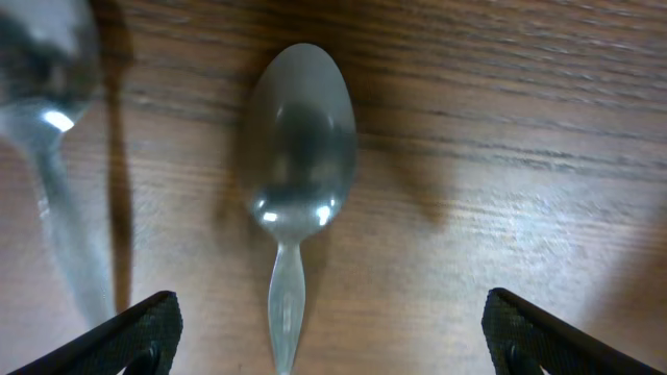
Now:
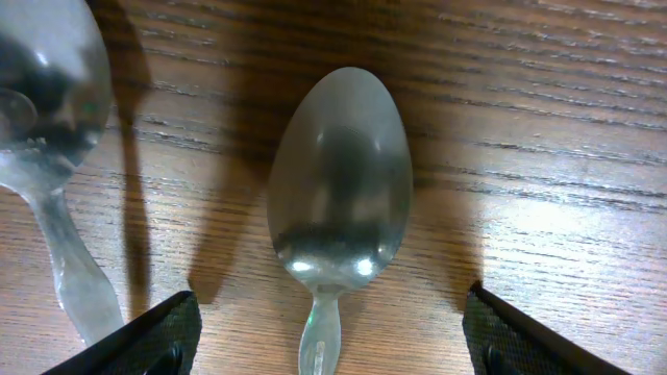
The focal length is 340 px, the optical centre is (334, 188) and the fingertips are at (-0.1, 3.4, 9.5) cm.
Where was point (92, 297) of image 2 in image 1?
[79, 253]
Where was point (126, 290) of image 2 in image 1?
[109, 251]
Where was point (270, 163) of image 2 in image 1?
[240, 128]
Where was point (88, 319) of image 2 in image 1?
[74, 273]
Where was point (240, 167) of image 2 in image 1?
[214, 131]
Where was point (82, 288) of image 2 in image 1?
[71, 243]
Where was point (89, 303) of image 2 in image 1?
[76, 258]
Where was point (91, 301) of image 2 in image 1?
[78, 256]
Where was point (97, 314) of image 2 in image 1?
[83, 269]
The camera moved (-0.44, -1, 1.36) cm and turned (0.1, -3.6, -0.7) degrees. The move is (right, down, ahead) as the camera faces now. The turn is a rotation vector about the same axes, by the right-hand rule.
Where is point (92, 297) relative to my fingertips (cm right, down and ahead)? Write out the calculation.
Match in image 1: (79, 253)
Lens distortion: small
Without the rotation = (79, 253) rotated by (-0.1, 3.6, 0.7) degrees = (110, 248)
Parallax in y = 248 - 297 = -49 px
Pixels from centre = 248 - 188 = 60 px
Depth = (focal length * move down - pixels from centre * move ahead) / parallax = (340 * (-1) - 60 * 1.36) / (-49) = (-340 - 81.6) / (-49) = -421.6 / (-49) = 8.6 cm
Right of the camera = (x - centre x) * depth / focal length = (92 - 334) * 8.6 / 340 = -6.1 cm
Down from the camera = (y - centre y) * depth / focal length = (297 - 188) * 8.6 / 340 = 2.8 cm
Offset = (right, down, depth) - fingertips = (-6.1, 2.8, 8.6) - (-0.1, 3.4, 9.5) = (-6.0, -0.6, -0.9) cm
Would closing now pinch that exact spot? no
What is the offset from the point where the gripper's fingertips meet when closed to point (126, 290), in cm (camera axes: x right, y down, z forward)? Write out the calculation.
Match in image 1: (109, 251)
Lens distortion: small
Without the rotation = (109, 251) rotated by (-0.1, 3.6, 0.7) degrees = (138, 247)
Parallax in y = 247 - 290 = -43 px
Pixels from centre = 247 - 188 = 59 px
Depth = (focal length * move down - pixels from centre * move ahead) / parallax = (340 * (-1) - 59 * 1.36) / (-43) = (-340 - 80.24) / (-43) = -420.24 / (-43) = 9.8 cm
Right of the camera = (x - centre x) * depth / focal length = (126 - 334) * 9.8 / 340 = -6.0 cm
Down from the camera = (y - centre y) * depth / focal length = (290 - 188) * 9.8 / 340 = 2.9 cm
Offset = (right, down, depth) - fingertips = (-6.0, 2.9, 9.8) - (-0.1, 3.4, 9.5) = (-5.9, -0.5, 0.3) cm
Would closing now pinch that exact spot? no
